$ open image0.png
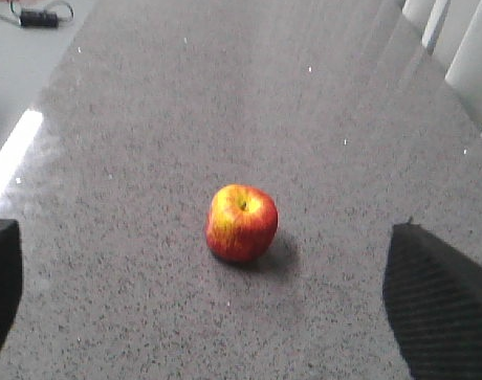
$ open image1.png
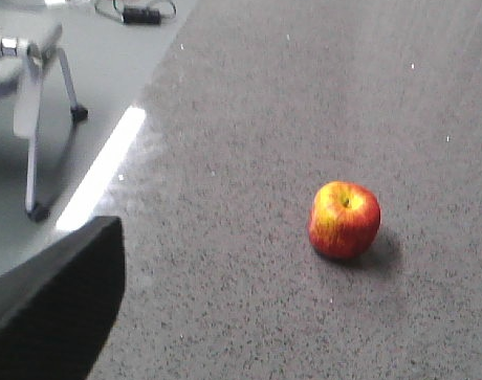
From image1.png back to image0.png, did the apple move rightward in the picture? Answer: no
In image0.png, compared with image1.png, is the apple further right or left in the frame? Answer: left
